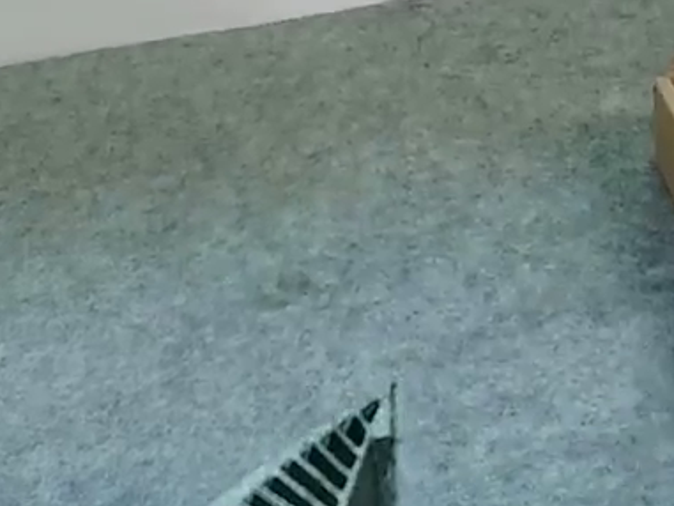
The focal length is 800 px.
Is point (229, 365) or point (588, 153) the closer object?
point (229, 365)

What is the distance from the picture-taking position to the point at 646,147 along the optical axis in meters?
0.320

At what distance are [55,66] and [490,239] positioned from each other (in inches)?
11.69

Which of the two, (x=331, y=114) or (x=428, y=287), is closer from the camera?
(x=428, y=287)

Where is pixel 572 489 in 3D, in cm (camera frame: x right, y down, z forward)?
(7.0, 7.0, 23.0)

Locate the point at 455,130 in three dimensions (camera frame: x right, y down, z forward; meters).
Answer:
(0.053, -0.055, 0.358)

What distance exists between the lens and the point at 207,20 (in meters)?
0.466

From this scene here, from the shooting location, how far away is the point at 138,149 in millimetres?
405

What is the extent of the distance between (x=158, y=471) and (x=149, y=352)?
0.053 metres

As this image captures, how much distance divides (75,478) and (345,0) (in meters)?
0.290

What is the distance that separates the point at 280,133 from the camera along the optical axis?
0.387 metres

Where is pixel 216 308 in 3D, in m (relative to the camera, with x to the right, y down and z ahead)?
(-0.047, 0.022, 0.318)

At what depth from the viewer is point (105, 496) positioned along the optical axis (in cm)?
27.2

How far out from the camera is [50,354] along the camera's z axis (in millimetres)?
324

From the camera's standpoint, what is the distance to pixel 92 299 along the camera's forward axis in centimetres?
34.0

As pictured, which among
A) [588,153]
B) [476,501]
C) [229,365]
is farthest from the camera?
[588,153]

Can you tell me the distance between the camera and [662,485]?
0.734 ft

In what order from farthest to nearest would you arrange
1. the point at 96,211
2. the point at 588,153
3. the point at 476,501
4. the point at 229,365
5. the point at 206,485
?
the point at 96,211
the point at 588,153
the point at 229,365
the point at 206,485
the point at 476,501

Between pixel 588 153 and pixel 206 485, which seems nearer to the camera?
pixel 206 485

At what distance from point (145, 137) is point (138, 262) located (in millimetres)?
88

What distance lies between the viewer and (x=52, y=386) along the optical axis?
1.024 ft

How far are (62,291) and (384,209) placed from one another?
13.9 cm

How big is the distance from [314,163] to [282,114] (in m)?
0.045
